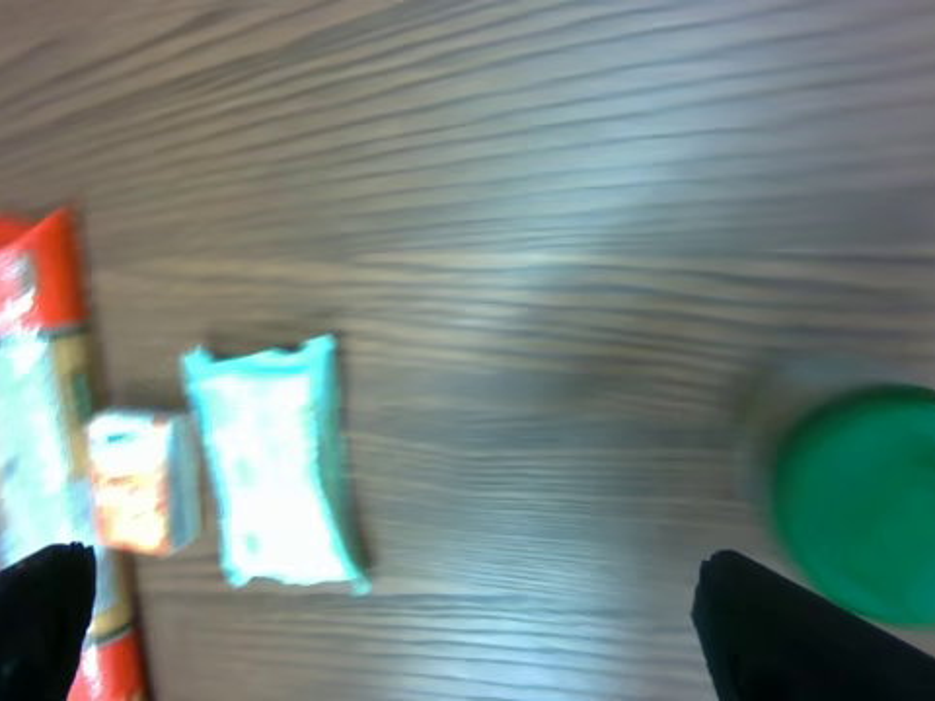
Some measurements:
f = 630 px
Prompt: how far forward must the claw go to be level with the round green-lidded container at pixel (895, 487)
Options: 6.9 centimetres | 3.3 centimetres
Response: 6.9 centimetres

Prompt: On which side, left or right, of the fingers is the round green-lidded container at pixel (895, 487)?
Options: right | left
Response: right

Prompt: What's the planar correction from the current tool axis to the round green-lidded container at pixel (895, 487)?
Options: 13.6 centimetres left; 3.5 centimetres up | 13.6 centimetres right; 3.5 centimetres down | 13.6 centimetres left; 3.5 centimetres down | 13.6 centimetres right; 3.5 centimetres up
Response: 13.6 centimetres right; 3.5 centimetres down

